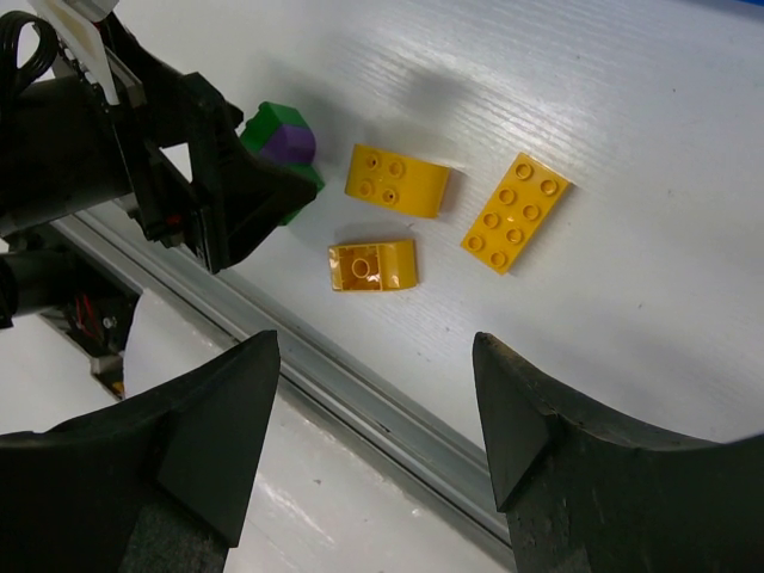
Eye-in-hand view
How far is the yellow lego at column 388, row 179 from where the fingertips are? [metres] 0.15
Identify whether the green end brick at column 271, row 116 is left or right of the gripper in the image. left
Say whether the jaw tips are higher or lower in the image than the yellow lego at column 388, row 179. lower
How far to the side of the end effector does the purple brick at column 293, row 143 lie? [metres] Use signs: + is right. -0.06
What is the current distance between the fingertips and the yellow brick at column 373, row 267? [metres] 0.16
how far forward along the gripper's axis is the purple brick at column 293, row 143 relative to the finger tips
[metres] 0.19
